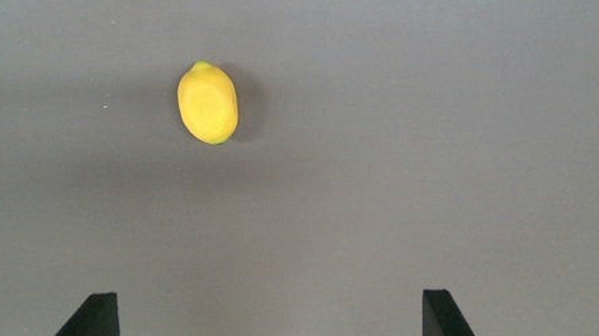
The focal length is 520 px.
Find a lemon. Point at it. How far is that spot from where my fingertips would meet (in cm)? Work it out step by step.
Where the fingertips would meet: pixel (270, 300), depth ≈ 16.4 cm
Lemon: pixel (204, 91), depth ≈ 53.6 cm
Ahead = object depth - fingertip depth = 53.6 - 16.4 = 37.2 cm
Right of the fingertips ≈ -9.3 cm
Down from the fingertips ≈ -8.2 cm
Straight-line distance = √(ahead² + right² + down²) = √(37.2² + (-9.3)² + (-8.2)²) = 39.2 cm
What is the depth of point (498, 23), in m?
0.572
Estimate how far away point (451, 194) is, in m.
0.611
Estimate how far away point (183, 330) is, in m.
0.650
